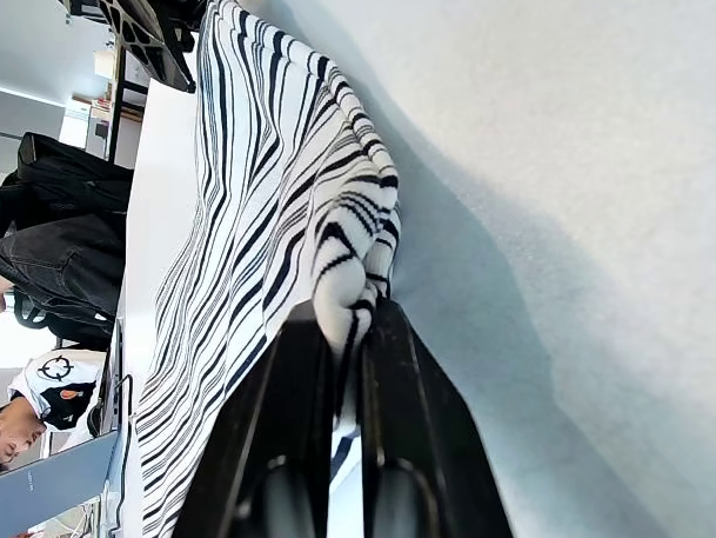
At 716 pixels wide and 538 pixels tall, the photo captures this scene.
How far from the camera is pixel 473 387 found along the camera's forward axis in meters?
0.085

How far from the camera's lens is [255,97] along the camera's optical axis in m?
0.184

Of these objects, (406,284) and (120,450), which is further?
(120,450)

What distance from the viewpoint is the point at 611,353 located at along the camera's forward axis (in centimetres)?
6.7

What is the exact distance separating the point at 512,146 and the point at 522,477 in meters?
0.075

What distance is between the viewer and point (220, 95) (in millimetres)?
218

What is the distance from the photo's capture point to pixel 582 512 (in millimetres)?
66

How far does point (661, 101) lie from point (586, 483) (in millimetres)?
72

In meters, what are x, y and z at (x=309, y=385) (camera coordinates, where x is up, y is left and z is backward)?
(-0.020, 0.008, -0.061)

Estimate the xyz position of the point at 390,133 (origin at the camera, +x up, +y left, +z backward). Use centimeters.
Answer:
(4.4, -1.1, -11.9)

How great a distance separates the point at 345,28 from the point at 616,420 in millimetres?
159

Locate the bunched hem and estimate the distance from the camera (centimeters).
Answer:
[343,267], 8.0 centimeters

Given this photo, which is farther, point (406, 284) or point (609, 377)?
point (406, 284)

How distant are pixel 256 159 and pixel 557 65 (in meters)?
0.144

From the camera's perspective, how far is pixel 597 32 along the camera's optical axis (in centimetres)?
7.6

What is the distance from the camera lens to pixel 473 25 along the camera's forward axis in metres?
0.101

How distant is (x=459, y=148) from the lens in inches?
3.90

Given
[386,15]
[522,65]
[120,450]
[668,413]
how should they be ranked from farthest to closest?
[120,450] → [386,15] → [522,65] → [668,413]
